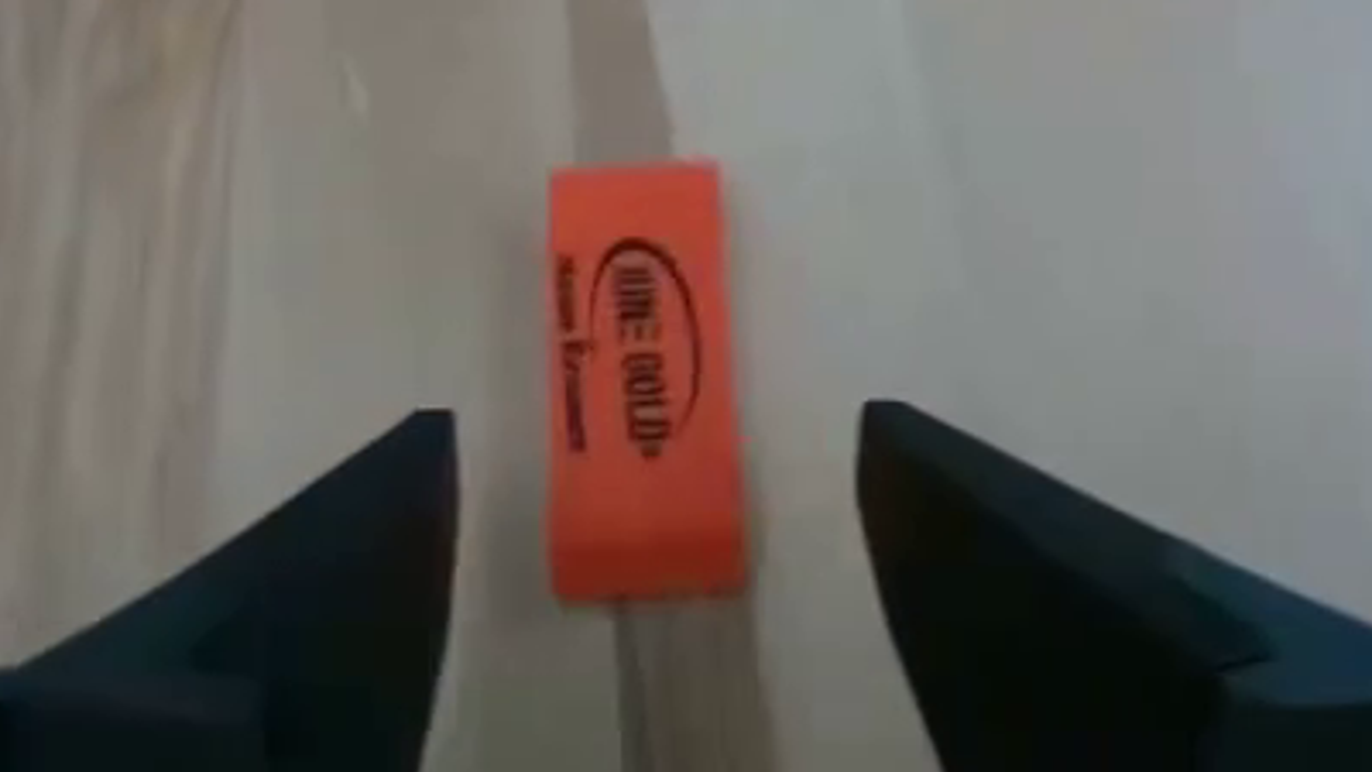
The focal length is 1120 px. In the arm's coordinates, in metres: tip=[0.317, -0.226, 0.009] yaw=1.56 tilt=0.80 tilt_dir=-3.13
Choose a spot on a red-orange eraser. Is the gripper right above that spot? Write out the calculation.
Red-orange eraser: pixel (643, 368)
Going straight down, the gripper lands at: (649, 475)
Gap right in the picture ≈ 0.000 m
Gap up in the picture ≈ 0.012 m
Picture right, in the arm's axes = (cos(yaw), sin(yaw)) = (cos(1.56), sin(1.56)) = (0.011, 1.000)
Picture up, in the arm's axes = (-sin(yaw), cos(yaw)) = (-1.000, 0.011)
Move = gap right × picture right + gap up × picture up = 0.000 × (0.011, 1.000) + 0.012 × (-1.000, 0.011) = (-0.012, 0.000) m
Target = tip + move = (0.317, -0.226) + (-0.012, 0.000) = (0.305, -0.226) m
Length of the move = √((-0.012)² + 0.000²) = 0.012 m
Lined up (within 0.02 m)? 0.012 < 0.02, so yes
